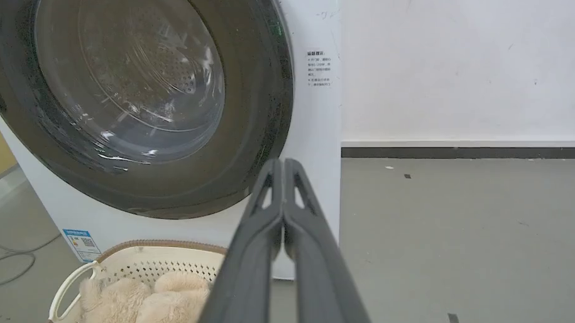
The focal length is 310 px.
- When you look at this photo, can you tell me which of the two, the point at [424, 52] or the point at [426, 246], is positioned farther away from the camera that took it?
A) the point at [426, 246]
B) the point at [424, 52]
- B) the point at [424, 52]
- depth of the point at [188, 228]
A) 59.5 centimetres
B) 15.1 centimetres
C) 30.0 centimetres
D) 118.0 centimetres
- A) 59.5 centimetres
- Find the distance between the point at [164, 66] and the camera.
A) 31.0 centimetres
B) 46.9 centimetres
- B) 46.9 centimetres
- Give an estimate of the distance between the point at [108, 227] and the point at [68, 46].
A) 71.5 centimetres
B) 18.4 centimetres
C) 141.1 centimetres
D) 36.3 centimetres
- D) 36.3 centimetres
